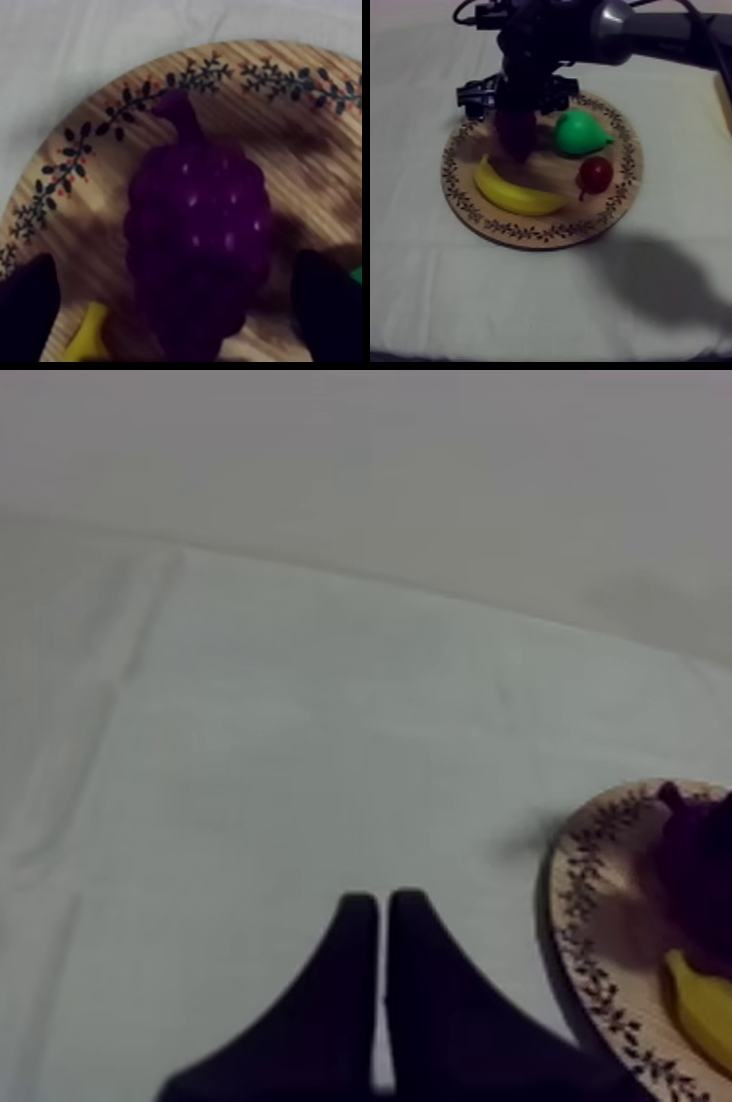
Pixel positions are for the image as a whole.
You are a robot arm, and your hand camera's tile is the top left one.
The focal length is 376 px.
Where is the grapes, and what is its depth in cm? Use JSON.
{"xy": [198, 226], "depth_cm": 14.2}
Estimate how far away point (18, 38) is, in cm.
20.8
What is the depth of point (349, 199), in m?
0.18
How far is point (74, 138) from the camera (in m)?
0.19
